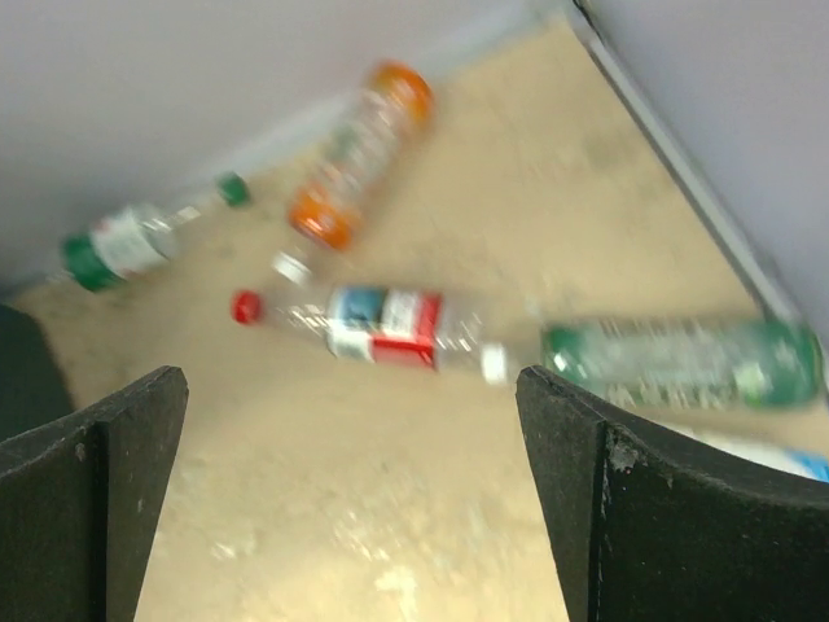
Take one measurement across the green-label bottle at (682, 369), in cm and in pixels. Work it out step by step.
Actual size: about 6.2 cm
Opposite edges: (682, 320), (682, 407)
Size in the image = 407 - 320 = 87 px
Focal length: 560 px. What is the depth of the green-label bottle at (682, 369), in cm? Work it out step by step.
Distance from the camera = focal length * actual size / size in the image = 560 * 6.2 / 87 = 39.9 cm
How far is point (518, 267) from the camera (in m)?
0.49
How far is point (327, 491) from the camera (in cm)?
48.8
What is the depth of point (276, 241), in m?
0.56
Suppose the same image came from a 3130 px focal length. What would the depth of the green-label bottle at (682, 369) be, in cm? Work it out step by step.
Distance from the camera = focal length * actual size / size in the image = 3130 * 6.2 / 87 = 223.1 cm
